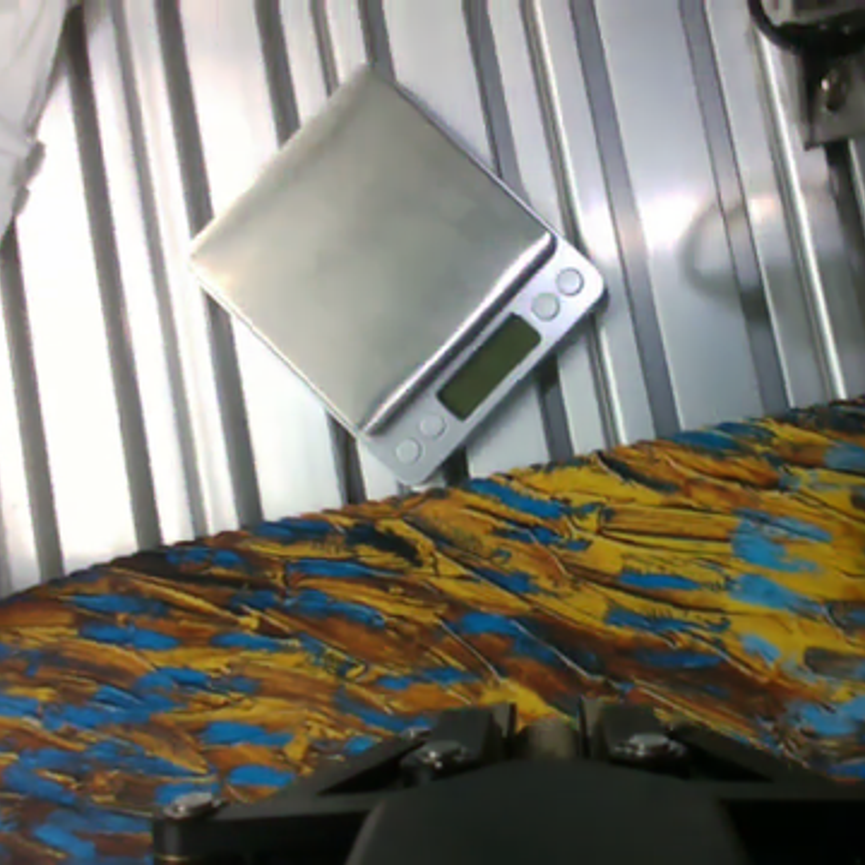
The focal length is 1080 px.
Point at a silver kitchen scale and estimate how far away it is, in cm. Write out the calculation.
Pixel: (383, 263)
Edge pixels: (272, 162), (514, 389)
Span in the image = √((514 - 272)² + (389 - 162)²) = 332 px
Real span ≈ 12.1 cm
Depth = focal length · real span / span in the image = 1080 · 12.1 / 332 = 39.4 cm
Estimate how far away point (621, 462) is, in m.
0.388
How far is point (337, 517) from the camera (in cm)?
39.6
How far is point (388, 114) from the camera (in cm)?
39.2
